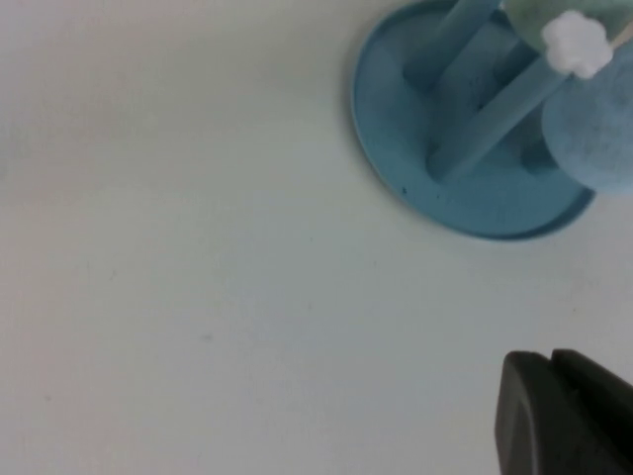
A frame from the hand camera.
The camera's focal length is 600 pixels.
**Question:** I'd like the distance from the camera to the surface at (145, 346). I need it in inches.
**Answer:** 13.1 inches.

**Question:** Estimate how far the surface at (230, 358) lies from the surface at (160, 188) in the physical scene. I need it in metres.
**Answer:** 0.113 metres.

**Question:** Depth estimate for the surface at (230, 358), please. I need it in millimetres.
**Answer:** 341 millimetres.

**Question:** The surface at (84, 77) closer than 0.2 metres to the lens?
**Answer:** No.

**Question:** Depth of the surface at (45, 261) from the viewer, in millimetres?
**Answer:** 336 millimetres.

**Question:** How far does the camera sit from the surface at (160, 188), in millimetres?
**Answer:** 367 millimetres.

